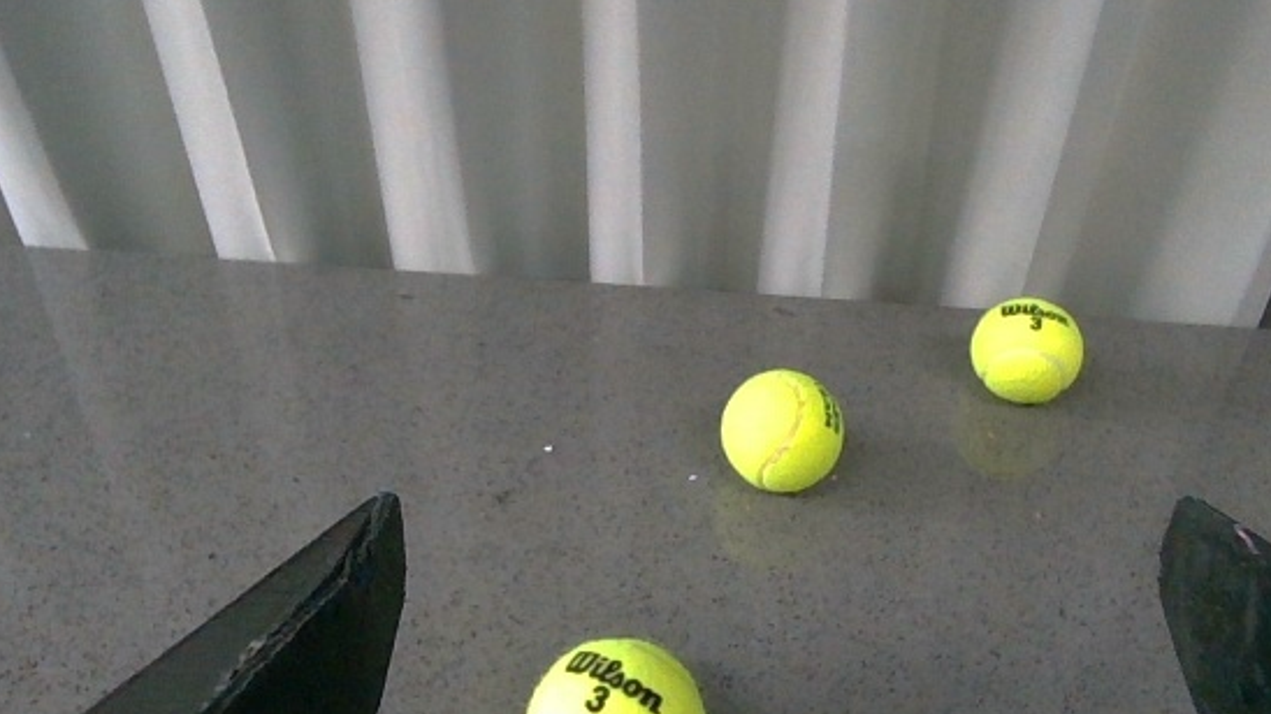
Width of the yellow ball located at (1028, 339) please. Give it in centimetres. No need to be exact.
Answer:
7 centimeters
